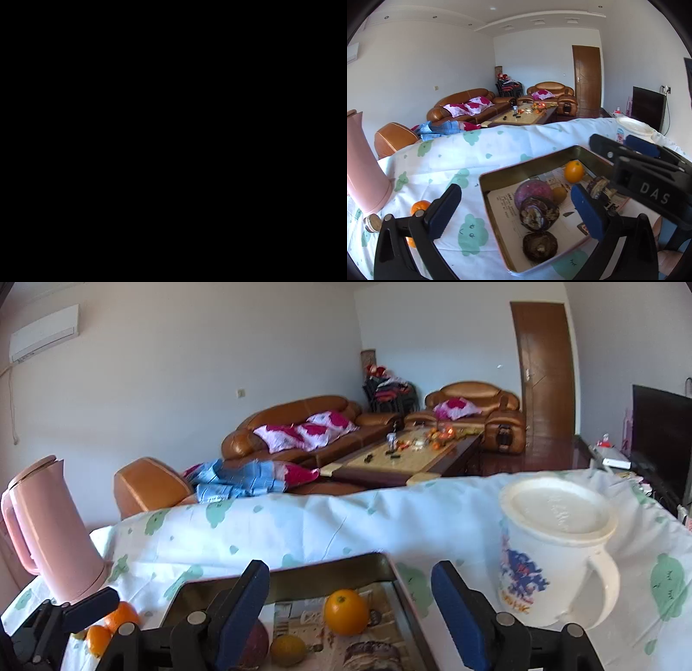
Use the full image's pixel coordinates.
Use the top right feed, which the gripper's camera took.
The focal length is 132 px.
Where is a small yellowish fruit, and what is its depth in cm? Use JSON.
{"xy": [559, 193], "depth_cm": 17.7}
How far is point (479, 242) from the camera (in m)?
0.136
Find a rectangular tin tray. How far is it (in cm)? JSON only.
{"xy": [530, 164], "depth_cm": 21.9}
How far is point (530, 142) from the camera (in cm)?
28.7
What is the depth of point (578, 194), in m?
0.093
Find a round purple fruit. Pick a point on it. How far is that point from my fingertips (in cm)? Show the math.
Where the fingertips would meet: at (515, 181), depth ≈ 13.1 cm
Round purple fruit: at (532, 190), depth ≈ 15.4 cm
Forward = object depth − fingertip depth = 15.4 − 13.1 = 2.3 cm
Right of the fingertips ≈ 2.1 cm
Down from the fingertips ≈ 1.8 cm
Straight-line distance = √(forward² + right² + down²) = √(2.3² + 2.1² + 1.8²) = 3.6 cm
